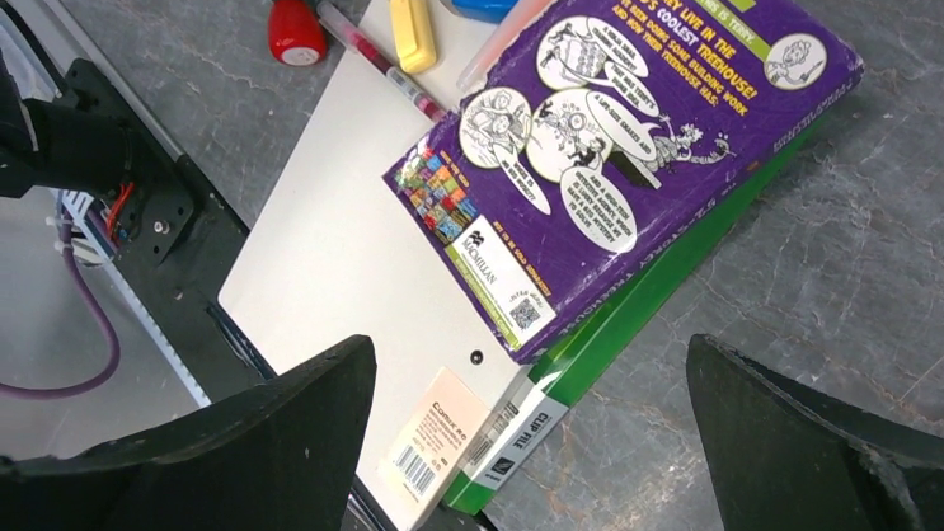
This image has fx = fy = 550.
**Question:** Which way, left or right, should a helper shove the purple book, as seen by the camera, so the gap between it and the gripper shrinks?
**Answer:** left

**Question:** Which direction in the picture, right or left, would the purple book travel if it were pushed directly away from the gripper?
**Answer:** right

